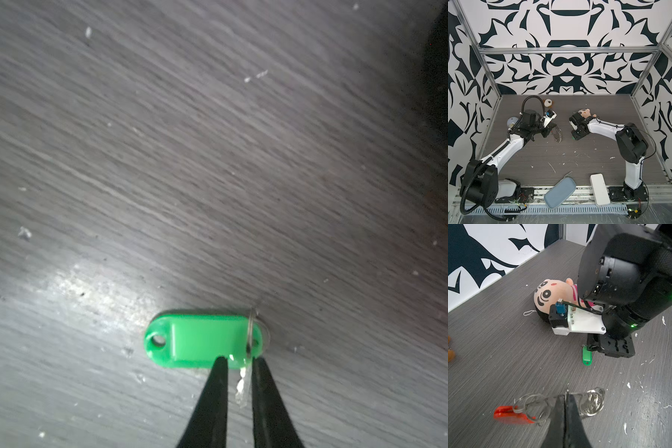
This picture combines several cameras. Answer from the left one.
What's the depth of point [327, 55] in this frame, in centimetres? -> 9.0 cm
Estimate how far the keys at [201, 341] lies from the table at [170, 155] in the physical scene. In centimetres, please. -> 7.1 cm
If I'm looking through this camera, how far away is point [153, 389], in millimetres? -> 111 mm
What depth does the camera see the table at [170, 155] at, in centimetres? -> 9.6 cm
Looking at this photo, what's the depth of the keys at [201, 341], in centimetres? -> 10.4 cm
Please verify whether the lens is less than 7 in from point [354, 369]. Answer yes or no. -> Yes
